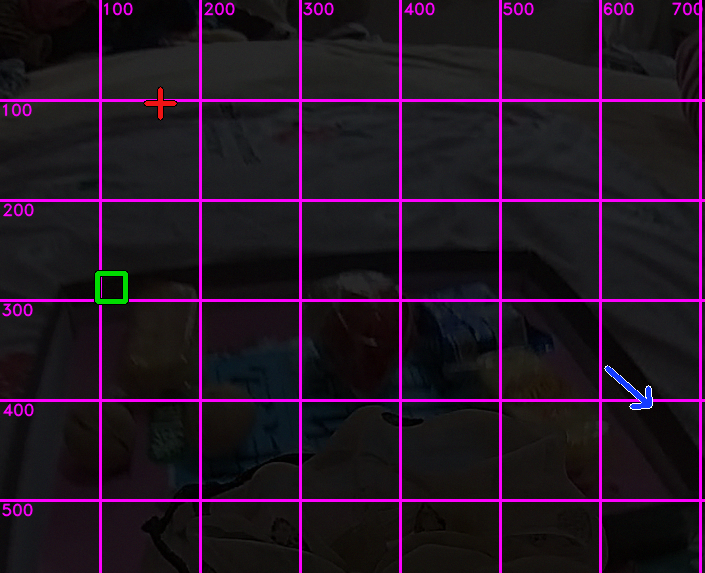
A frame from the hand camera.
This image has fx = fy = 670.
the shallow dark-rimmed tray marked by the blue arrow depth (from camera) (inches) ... 12.4
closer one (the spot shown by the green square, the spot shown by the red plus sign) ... spot shown by the green square
